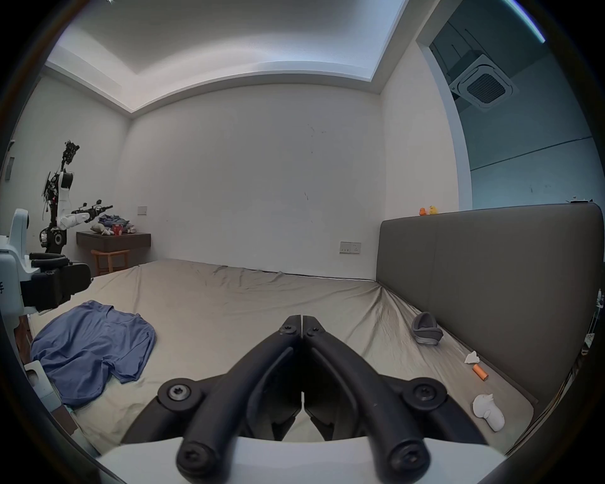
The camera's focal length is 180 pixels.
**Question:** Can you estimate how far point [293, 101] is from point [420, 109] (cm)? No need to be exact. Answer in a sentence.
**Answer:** Taking depth into account, point [420, 109] and point [293, 101] are 115 centimetres apart.

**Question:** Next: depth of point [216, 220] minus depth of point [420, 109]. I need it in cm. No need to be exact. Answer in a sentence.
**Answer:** Point [216, 220] is farther from the camera than point [420, 109] by 68 centimetres.

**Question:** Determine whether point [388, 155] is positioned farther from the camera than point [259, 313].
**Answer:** Yes

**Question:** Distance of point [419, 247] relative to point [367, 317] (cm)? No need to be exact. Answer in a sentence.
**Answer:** The direct distance between point [367, 317] and point [419, 247] works out to 46 centimetres.

